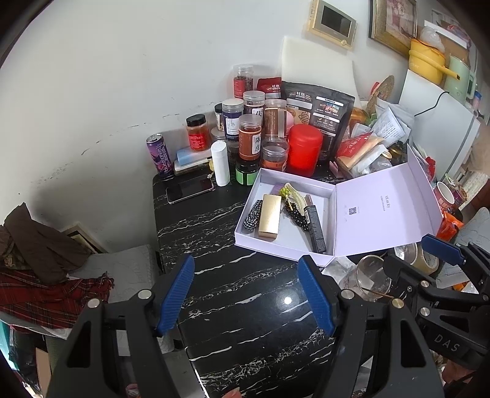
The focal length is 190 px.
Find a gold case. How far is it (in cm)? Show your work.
Location: (270, 216)
Edge pixels: (260, 215), (279, 218)
Size in pixels = sqrt((279 - 260)^2 + (218 - 215)^2) = 19 px
Real size ≈ 4.5 cm
Distance = focal length * real size / size in pixels = 190 * 4.5 / 19 = 45.0 cm
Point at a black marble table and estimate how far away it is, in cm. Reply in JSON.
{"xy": [232, 294], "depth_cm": 36.6}
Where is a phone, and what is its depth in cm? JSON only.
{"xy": [190, 189], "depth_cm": 54.7}
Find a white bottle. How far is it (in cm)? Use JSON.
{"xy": [220, 162], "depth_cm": 48.9}
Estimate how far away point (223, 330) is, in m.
0.316
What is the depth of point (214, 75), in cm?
44.8
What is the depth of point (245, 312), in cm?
34.2
